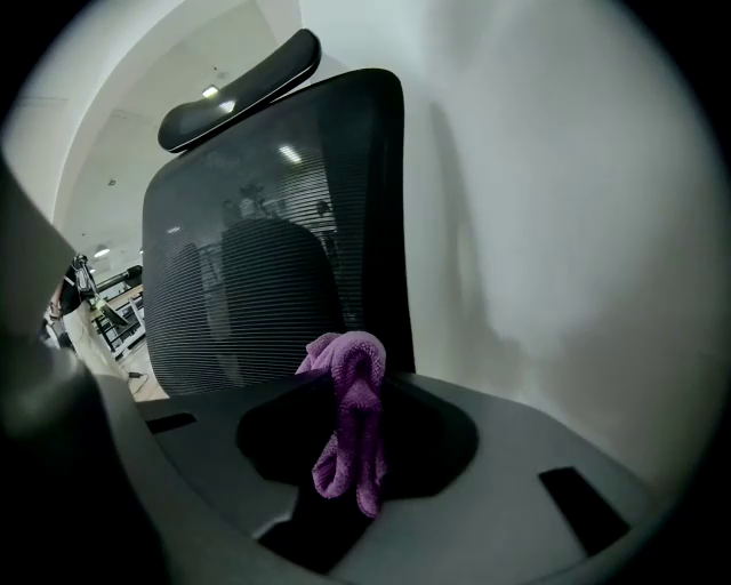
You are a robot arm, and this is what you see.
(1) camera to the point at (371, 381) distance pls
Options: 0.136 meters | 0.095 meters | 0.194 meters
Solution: 0.095 meters
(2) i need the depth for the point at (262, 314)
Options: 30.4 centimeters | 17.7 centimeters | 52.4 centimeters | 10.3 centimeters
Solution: 17.7 centimeters
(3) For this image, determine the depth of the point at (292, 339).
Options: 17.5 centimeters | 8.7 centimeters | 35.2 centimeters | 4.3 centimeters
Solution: 17.5 centimeters
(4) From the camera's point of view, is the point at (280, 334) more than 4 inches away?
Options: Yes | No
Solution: Yes
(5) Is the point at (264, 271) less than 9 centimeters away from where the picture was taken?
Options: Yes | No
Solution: No
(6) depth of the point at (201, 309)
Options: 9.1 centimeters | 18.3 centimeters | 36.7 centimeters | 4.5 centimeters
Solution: 18.3 centimeters
